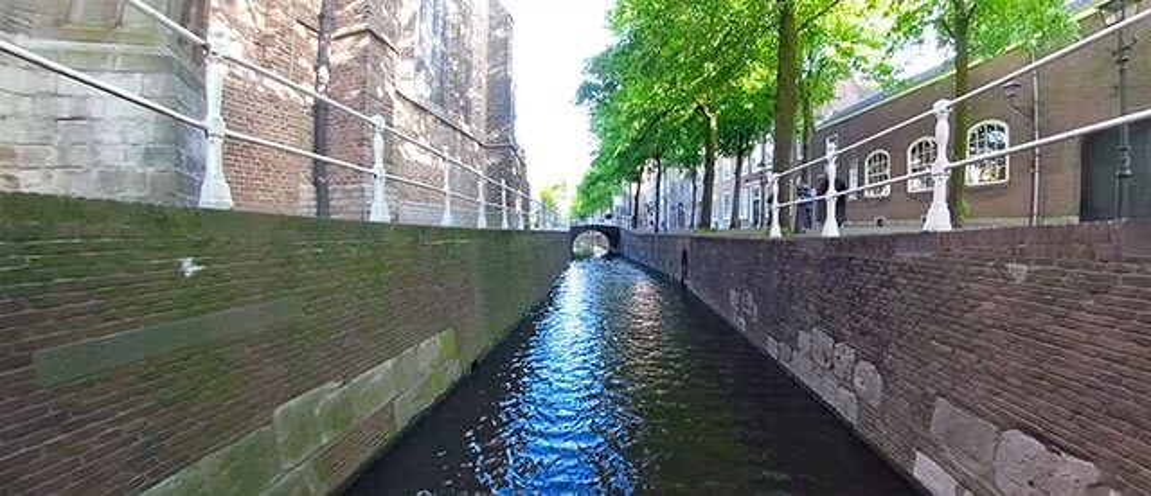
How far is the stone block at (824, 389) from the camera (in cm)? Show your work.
Endpoints: (811, 373), (836, 397)
True span ~ 38.2 cm
Apparent span = sqrt((836 - 811)**2 + (397 - 373)**2) = 35 px
Focal length ~ 610 px
Depth = focal length * true span / apparent span = 610 * 38.2 / 35 = 665.8 cm
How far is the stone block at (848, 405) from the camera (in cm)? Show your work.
Endpoints: (846, 388), (848, 421)
True span ~ 32.9 cm
Apparent span = sqrt((848 - 846)**2 + (421 - 388)**2) = 33 px
Depth = focal length * true span / apparent span = 610 * 32.9 / 33 = 608.2 cm
